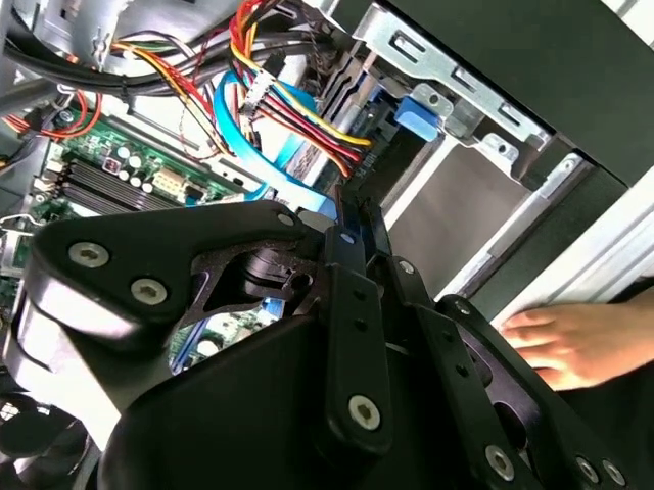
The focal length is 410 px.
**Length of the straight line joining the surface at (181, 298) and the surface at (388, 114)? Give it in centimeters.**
11.8 centimeters

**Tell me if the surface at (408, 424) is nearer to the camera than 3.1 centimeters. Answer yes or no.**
no

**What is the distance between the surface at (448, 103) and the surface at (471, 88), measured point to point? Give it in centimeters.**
That's roughly 1.3 centimeters.

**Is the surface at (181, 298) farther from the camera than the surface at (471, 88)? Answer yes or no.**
no

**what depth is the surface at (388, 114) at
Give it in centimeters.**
Roughly 15.9 centimeters from the viewpoint.

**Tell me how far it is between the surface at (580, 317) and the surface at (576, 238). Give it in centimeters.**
Around 29.7 centimeters.

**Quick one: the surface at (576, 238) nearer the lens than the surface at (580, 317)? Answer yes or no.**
yes

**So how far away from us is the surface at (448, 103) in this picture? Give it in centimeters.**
About 15.2 centimeters from the camera.

